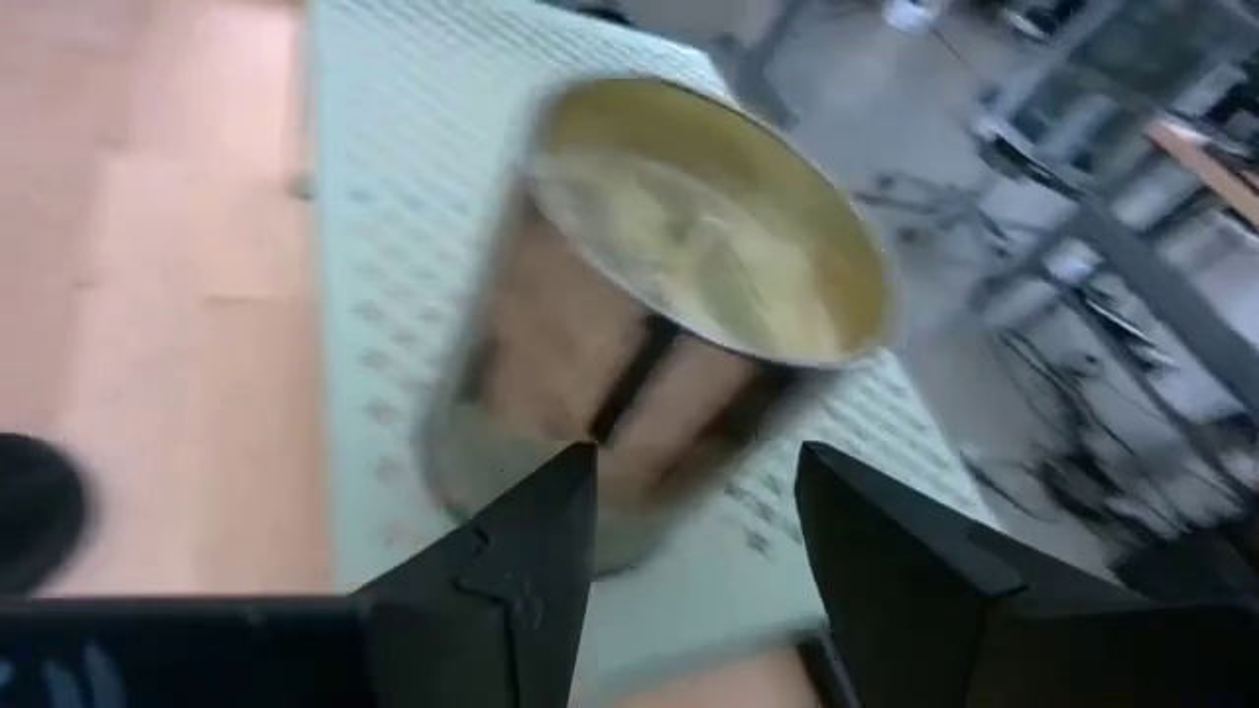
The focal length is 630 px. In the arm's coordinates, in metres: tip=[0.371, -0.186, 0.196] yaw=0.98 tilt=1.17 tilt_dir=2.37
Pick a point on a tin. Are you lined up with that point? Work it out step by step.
Tin: at (659, 317)
Where the gripper would land if it went straight down: (694, 464)
Offset right in the image: about -0.017 m
Offset up in the image: about 0.003 m
Image right, in the arm's axes = (cos(yaw), sin(yaw)) = (cos(0.98), sin(0.98)) = (0.557, 0.830)
Image up, in the arm's axes = (-sin(yaw), cos(yaw)) = (-0.830, 0.557)
Move = offset right * image right + offset up * image up = -0.017 * (0.557, 0.830) + 0.003 * (-0.830, 0.557) = (-0.012, -0.012) m
Target = tip + move = (0.371, -0.186) + (-0.012, -0.012) = (0.359, -0.198) m
Distance to move = sqrt((-0.012)^2 + (-0.012)^2) = 0.017 m
Lined up (within 0.02 m)? 0.017 < 0.02, so yes
